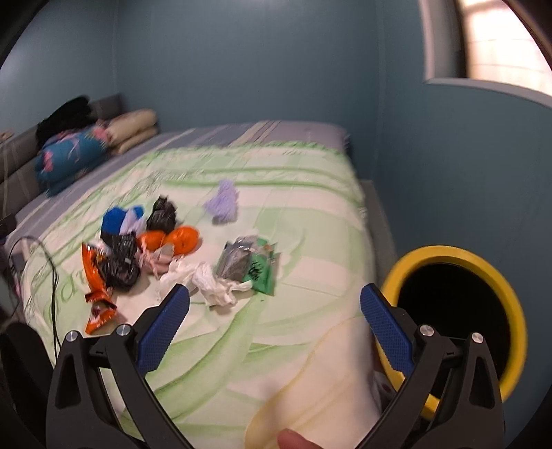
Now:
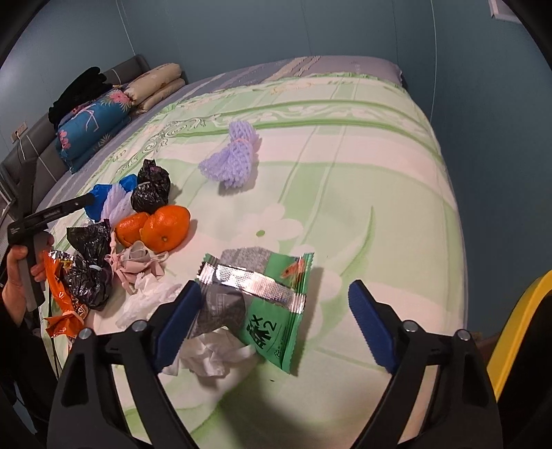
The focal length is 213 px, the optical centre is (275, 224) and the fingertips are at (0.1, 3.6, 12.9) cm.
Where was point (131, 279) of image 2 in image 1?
[159, 267]
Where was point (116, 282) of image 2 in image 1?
[142, 272]
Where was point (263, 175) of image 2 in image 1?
[242, 214]
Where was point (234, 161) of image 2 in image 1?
[224, 204]
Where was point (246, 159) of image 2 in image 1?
[232, 204]
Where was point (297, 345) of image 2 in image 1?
[272, 283]
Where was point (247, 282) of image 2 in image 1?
[250, 246]
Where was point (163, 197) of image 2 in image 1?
[173, 223]
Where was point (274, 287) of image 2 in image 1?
[262, 250]
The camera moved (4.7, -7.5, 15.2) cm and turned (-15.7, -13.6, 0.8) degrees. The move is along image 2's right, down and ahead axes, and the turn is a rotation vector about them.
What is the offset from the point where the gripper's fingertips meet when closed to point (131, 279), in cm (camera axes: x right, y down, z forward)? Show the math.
In image 1: (159, 267)
Lens distortion: too large to triangulate
Depth ≈ 18.0 cm
Right of the camera ≈ -15.2 cm
Down from the camera ≈ 5.8 cm
From the fingertips = (right, down, depth) - fingertips = (-15.2, 5.8, 18.0) - (0.1, 3.6, 12.9) = (-15.3, 2.2, 5.1) cm
Is that point where the fingertips would close? no
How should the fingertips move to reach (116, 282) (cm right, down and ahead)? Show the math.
In image 1: (142, 272)
Lens distortion: too large to triangulate
Depth ≈ 19.8 cm
Right of the camera ≈ -19.4 cm
Down from the camera ≈ 7.1 cm
From the fingertips = (right, down, depth) - fingertips = (-19.4, 7.1, 19.8) - (0.1, 3.6, 12.9) = (-19.5, 3.5, 6.9) cm
Is that point where the fingertips would close? no
